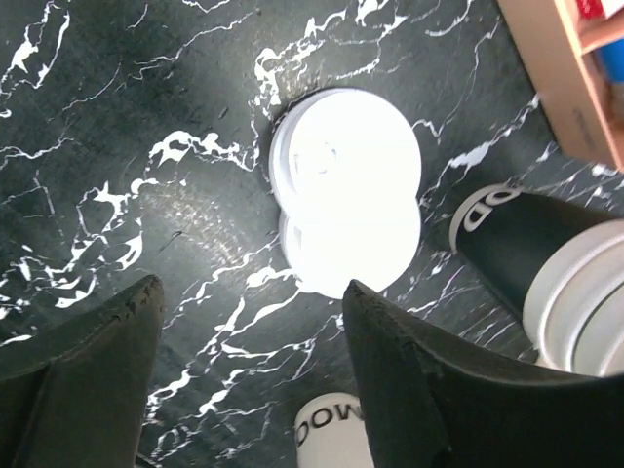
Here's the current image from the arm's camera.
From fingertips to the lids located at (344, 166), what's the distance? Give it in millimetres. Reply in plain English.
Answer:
Straight-line range from the fingertips to the lids located at (344, 166): 115 millimetres.
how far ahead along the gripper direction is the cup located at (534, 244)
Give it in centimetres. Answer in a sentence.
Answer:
Along the tool axis, the cup located at (534, 244) sits beyond the tool tip by 5.4 centimetres.
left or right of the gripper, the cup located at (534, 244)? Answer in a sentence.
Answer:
To reach the cup located at (534, 244), the hand has to go right.
